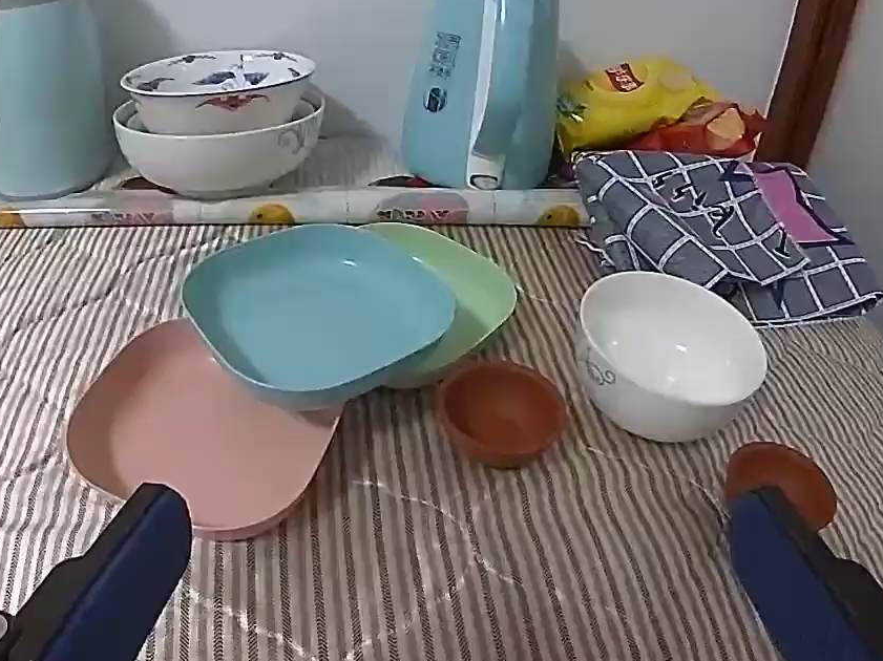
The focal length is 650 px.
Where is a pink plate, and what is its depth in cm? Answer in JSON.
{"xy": [166, 418], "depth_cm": 33.9}
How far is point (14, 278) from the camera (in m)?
0.419
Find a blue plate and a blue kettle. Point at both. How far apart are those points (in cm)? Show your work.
Blue plate: at (312, 313), depth ≈ 38.6 cm
Blue kettle: at (486, 77), depth ≈ 51.6 cm
Difference across the image ≈ 22.5 cm
Depth difference = 51.6 - 38.6 = 13.0 cm
Distance = sqrt(difference across the image^2 + depth difference^2) = sqrt(22.5^2 + 13.0^2) = 26.0 cm
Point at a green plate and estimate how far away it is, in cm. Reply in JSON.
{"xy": [481, 284], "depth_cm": 45.7}
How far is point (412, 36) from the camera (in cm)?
63.9
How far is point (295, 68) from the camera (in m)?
0.578
